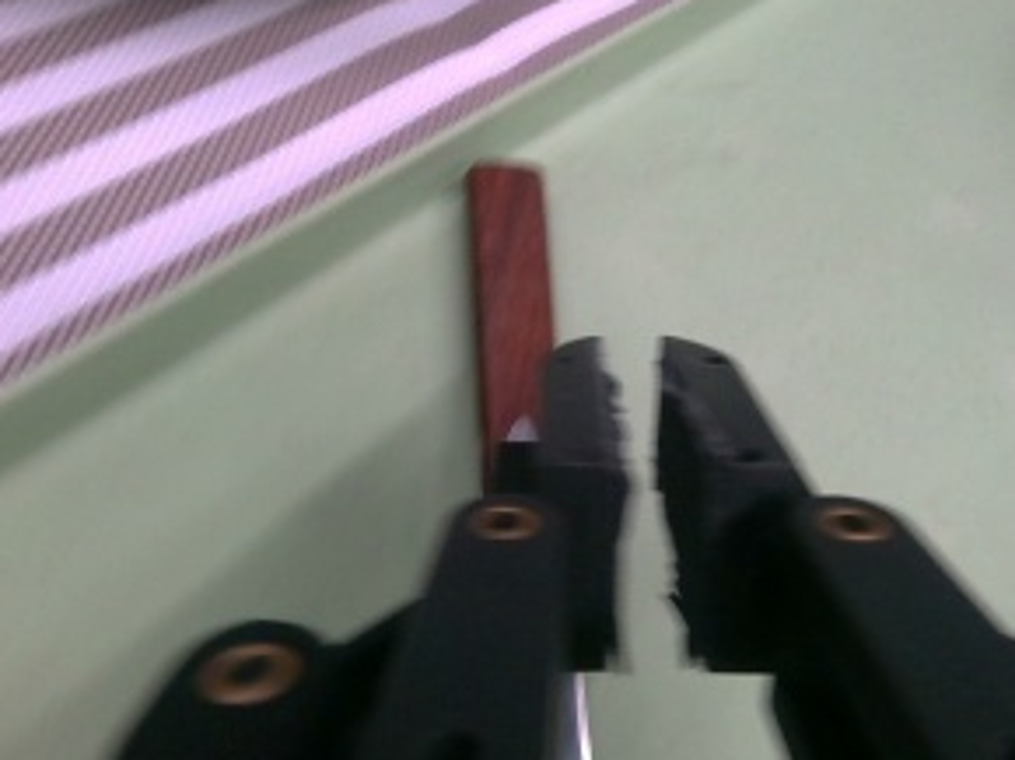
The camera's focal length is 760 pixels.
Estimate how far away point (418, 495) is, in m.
0.13
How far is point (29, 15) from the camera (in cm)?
16.6
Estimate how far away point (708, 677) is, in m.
0.13
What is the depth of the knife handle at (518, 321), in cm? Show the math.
Physical size ~ 1.4 cm
Edges: (476, 324), (550, 319)
Size in pixels = sqrt((550 - 476)**2 + (324 - 319)**2) = 74 px
Distance from the camera = focal length * physical size / size in pixels = 760 * 1.4 / 74 = 14.4 cm
